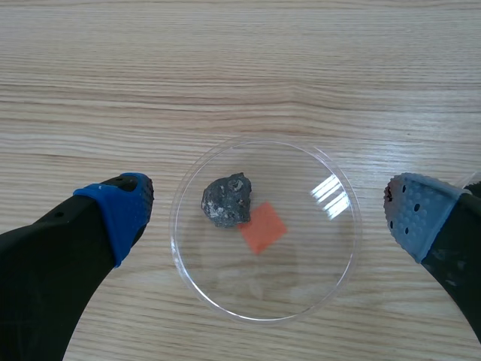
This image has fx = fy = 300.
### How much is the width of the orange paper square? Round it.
Just about 0.02 metres.

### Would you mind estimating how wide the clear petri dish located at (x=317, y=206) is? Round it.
About 0.10 metres, judging by the image.

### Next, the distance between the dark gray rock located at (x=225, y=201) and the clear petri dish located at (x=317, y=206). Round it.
Roughly 0.05 metres in a straight line.

